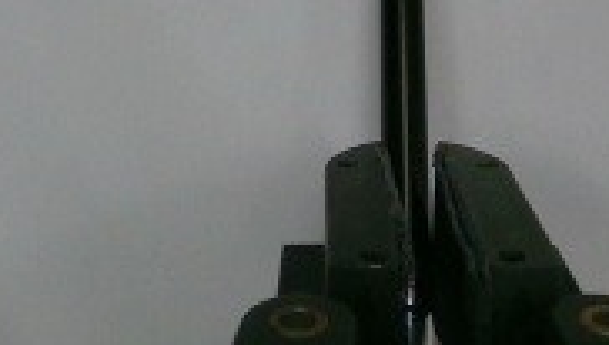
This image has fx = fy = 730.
Please determine whether point (x=309, y=159) is closer to the camera than point (x=416, y=229). Yes or no?
Answer: no
From the camera, how far is point (x=199, y=149)?
Answer: approx. 5.0 inches
How far is it from point (x=533, y=8) over to point (x=416, y=229)?
Answer: approx. 2.2 inches
Looking at this photo, what's the depth of point (x=229, y=185)?
Answer: approx. 4.9 inches
